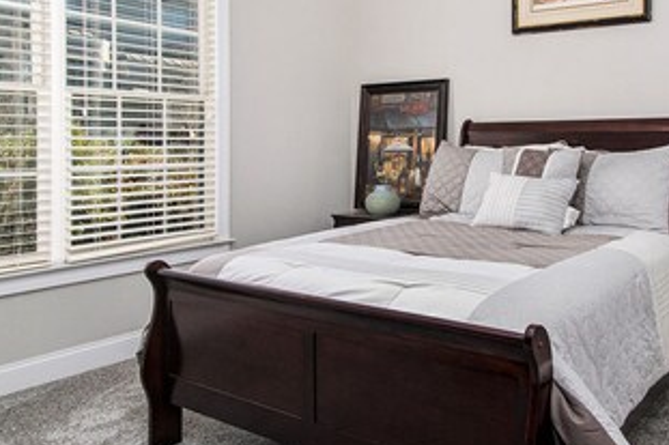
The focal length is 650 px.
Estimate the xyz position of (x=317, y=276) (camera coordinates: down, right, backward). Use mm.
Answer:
(166, -42, -2095)

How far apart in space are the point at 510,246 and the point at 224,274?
108 centimetres

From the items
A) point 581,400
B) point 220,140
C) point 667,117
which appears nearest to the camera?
point 581,400

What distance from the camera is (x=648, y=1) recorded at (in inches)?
125

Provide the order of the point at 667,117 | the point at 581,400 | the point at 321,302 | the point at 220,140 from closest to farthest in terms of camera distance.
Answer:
the point at 581,400 < the point at 321,302 < the point at 667,117 < the point at 220,140

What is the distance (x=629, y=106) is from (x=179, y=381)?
259cm

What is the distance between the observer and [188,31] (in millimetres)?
3719

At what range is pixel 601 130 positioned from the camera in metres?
3.31

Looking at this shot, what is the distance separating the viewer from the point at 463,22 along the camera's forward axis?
4.01 m

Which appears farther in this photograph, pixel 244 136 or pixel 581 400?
pixel 244 136

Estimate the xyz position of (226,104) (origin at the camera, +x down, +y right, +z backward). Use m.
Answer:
(-0.69, -0.60, -3.85)

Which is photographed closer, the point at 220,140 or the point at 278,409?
the point at 278,409

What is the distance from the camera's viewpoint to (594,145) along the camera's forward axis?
3.33 m

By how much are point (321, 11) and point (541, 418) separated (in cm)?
356

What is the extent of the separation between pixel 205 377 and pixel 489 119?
94.7 inches

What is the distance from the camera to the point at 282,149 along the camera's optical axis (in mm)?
4237

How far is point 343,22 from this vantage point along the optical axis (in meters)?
4.55

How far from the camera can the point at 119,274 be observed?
3.52m

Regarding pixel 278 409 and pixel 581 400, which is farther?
pixel 278 409

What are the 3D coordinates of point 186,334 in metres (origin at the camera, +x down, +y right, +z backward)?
(0.38, -0.50, -2.40)

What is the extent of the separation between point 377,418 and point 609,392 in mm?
641

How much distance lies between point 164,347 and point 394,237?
0.99 metres

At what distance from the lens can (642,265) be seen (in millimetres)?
2172
